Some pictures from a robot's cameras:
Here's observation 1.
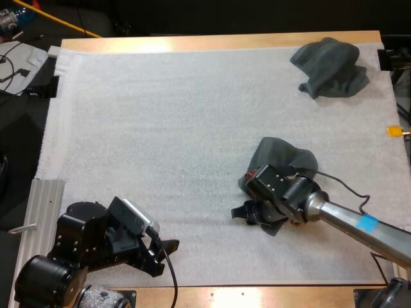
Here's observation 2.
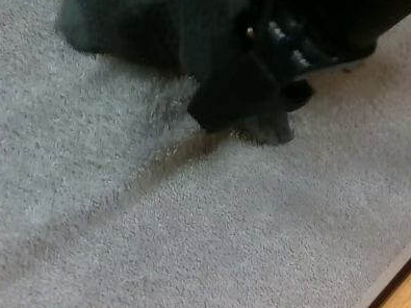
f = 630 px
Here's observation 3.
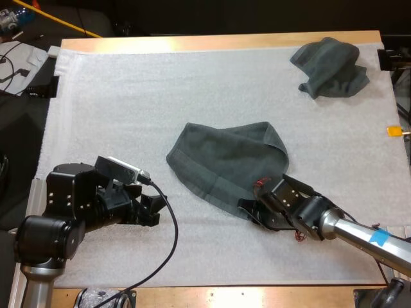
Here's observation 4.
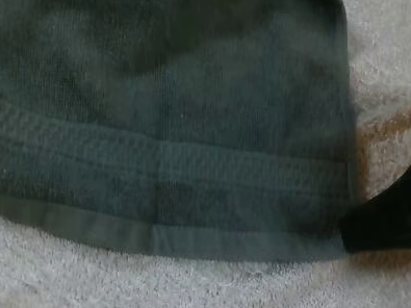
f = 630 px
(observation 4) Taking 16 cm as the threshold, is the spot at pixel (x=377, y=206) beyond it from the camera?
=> Yes.
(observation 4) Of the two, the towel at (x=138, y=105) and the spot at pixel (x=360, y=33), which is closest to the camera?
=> The towel at (x=138, y=105).
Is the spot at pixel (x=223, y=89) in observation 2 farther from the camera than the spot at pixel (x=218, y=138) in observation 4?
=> No.
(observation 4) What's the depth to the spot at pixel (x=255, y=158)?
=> 38.4 cm.
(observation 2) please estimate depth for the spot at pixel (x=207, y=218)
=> 34.9 cm.
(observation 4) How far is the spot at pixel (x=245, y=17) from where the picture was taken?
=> 41.2 cm.
